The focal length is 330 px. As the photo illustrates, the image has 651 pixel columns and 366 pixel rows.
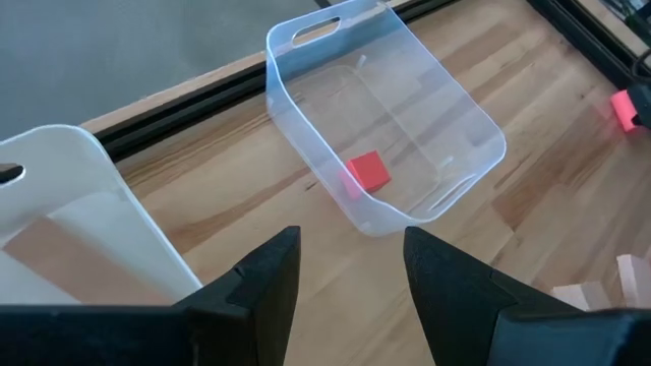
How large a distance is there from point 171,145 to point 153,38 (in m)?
1.367

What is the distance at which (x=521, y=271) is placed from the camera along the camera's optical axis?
0.337 m

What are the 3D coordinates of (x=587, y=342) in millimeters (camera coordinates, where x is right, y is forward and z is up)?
(35, 43, -21)

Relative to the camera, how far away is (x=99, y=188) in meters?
0.250

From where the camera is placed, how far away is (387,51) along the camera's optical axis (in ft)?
1.139

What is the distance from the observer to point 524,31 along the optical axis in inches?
20.58

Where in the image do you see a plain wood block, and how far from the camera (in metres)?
[583, 296], 0.310 metres

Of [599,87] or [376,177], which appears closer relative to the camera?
[376,177]

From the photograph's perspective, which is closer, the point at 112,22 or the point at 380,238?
the point at 380,238

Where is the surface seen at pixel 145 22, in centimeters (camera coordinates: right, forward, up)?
(-77.3, 138.8, 69.6)

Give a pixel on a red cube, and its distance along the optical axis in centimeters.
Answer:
(366, 172), 29.4 centimeters

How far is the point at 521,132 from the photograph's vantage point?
42.2 cm

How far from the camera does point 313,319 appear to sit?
0.263 meters

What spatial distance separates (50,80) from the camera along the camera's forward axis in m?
1.177

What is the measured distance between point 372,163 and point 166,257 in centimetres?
18.7

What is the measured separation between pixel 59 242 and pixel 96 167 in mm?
64

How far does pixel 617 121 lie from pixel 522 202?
0.277 meters

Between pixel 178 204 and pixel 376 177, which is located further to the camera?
pixel 376 177

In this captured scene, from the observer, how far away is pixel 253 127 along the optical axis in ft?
1.042
